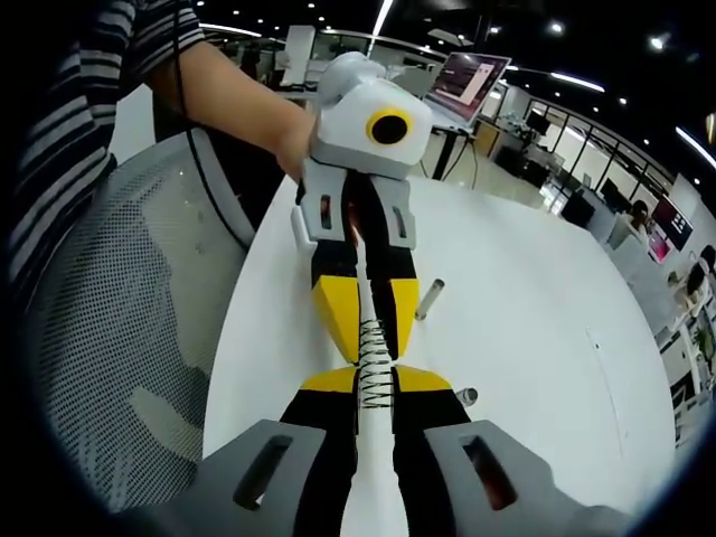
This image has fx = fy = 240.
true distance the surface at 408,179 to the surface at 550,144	581.9 centimetres
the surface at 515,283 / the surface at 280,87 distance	244.9 centimetres
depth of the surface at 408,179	54.2 centimetres
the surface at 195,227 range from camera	20.9 centimetres
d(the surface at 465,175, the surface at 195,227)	356.4 centimetres
